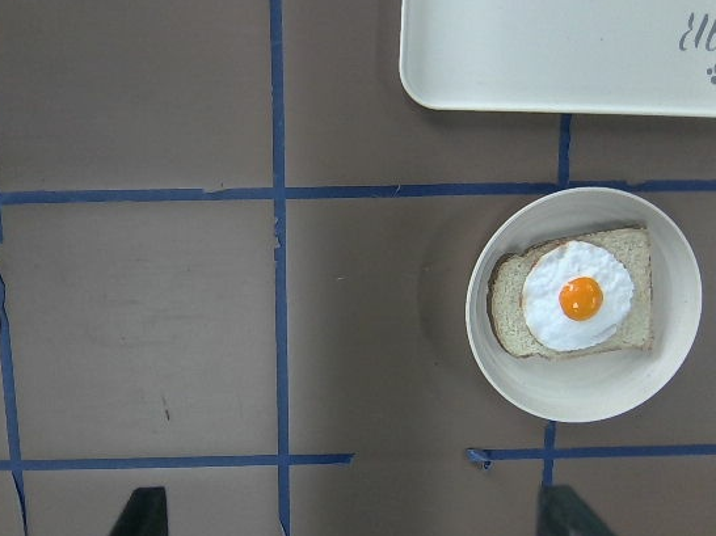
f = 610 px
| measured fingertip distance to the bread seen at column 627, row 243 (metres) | 0.440 |
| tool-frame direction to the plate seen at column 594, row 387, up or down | down |
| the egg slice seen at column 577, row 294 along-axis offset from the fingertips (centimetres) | 34.2 |
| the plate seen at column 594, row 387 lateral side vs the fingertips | right |
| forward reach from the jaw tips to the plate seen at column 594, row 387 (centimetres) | 36.9 |
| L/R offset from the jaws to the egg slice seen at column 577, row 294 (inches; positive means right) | +8.3 |
